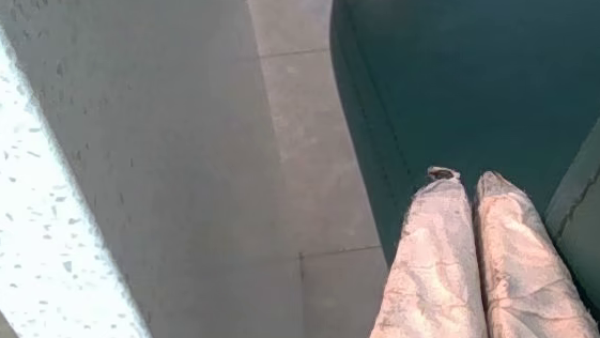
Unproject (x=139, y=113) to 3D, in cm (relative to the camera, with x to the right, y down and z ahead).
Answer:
(-6.2, -2.1, 29.4)

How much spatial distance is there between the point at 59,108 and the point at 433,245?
0.450 feet

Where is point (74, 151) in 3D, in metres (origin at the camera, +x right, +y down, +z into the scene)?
(-0.064, -0.004, 0.214)

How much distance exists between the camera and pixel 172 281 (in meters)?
0.30

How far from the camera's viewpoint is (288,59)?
1601mm

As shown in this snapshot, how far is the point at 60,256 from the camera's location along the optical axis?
224 millimetres

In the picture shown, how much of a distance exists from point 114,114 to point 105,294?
6.4cm

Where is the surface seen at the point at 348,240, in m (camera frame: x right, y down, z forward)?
(0.081, 0.117, 1.131)

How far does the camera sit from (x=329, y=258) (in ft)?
3.63

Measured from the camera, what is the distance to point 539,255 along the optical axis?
10.1 centimetres

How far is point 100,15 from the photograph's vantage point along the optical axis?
263 millimetres

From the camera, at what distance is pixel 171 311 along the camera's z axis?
0.29m

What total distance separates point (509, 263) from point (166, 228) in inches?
8.86

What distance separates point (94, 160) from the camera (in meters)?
0.23

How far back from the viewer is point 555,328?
86mm
